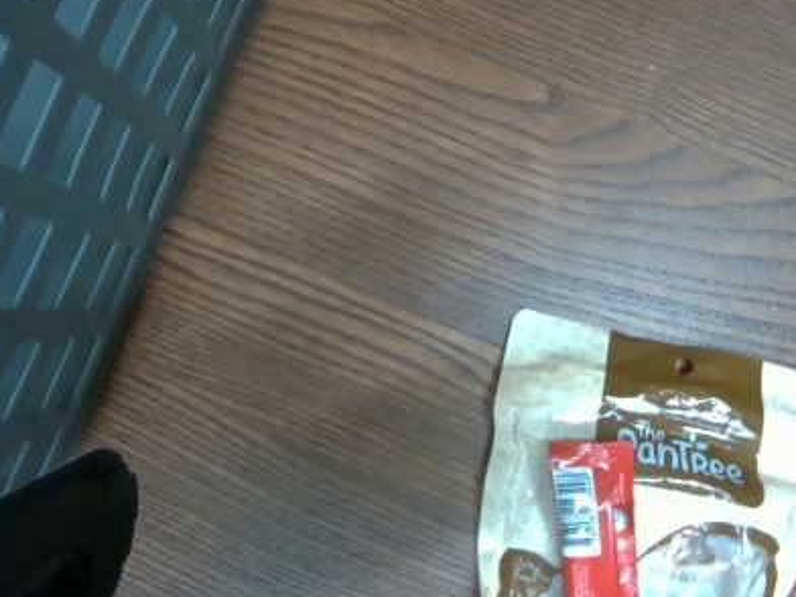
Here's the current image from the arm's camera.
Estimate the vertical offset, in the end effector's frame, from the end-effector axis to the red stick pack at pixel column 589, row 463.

11.6 centimetres down

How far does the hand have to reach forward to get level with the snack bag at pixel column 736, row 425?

about 14.7 centimetres

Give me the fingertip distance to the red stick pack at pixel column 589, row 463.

about 17.9 centimetres

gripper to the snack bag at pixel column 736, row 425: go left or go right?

right

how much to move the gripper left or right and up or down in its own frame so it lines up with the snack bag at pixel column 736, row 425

11.1 centimetres right, 11.4 centimetres down

